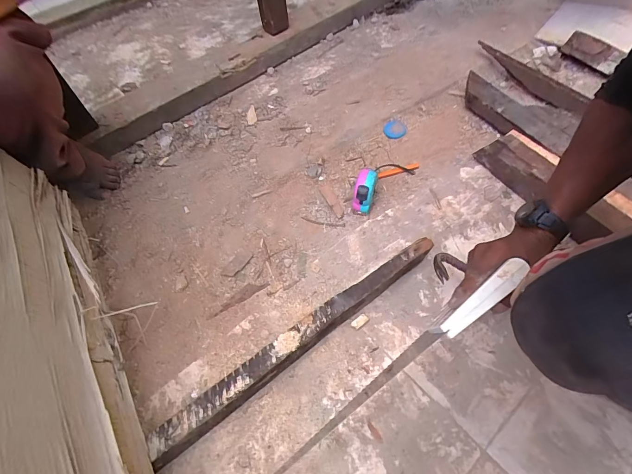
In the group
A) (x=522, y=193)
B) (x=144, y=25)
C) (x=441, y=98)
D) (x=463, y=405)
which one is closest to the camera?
(x=463, y=405)

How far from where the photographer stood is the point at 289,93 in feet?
3.128

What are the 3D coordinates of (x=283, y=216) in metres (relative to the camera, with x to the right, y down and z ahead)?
(-0.070, -0.044, 0.732)

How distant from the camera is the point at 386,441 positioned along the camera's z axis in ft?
1.635

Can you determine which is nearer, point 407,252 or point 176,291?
point 407,252

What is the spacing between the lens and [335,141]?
82.8cm

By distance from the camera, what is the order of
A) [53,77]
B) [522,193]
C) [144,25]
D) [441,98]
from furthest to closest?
[144,25] > [441,98] > [522,193] > [53,77]

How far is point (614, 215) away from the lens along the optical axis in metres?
0.574

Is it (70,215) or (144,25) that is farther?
(144,25)

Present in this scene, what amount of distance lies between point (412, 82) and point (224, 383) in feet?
2.760

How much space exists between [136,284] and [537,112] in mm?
930

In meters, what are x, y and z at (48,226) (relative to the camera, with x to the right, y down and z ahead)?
(-0.423, -0.016, 0.536)

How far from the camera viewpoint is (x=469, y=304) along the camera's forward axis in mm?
383

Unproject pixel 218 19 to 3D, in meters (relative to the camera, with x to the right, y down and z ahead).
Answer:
(-0.352, -0.782, 1.220)

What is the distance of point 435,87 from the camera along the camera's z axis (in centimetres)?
89.9

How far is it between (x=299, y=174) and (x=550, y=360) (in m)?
0.618

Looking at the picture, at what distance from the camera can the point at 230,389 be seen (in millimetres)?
492

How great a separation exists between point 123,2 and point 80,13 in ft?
0.506

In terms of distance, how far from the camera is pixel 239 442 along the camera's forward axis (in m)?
0.511

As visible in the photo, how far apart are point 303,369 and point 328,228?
0.935ft

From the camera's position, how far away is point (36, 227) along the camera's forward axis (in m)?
0.507

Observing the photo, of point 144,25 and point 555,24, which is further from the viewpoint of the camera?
point 144,25

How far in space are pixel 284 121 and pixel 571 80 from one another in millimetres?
755
